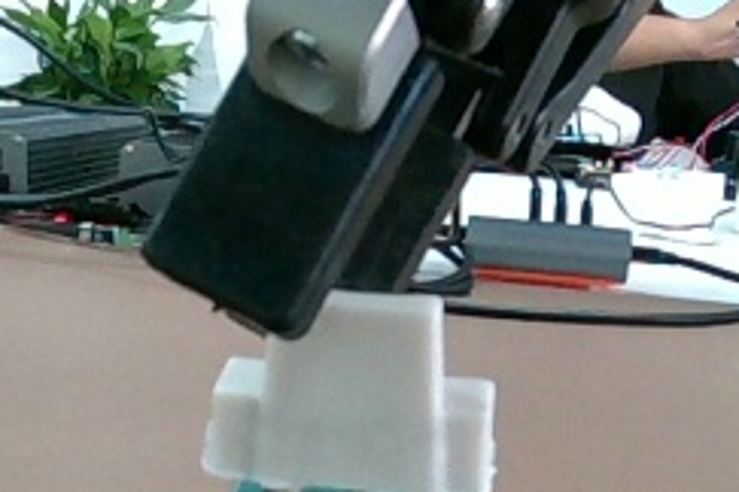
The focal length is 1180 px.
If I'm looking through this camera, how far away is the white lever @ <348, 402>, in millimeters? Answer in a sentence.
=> The camera sees the white lever @ <348, 402> at a depth of 172 mm.
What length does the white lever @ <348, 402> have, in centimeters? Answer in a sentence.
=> Measured end to end, the white lever @ <348, 402> is approximately 4.2 cm.
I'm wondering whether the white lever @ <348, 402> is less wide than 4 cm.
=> yes
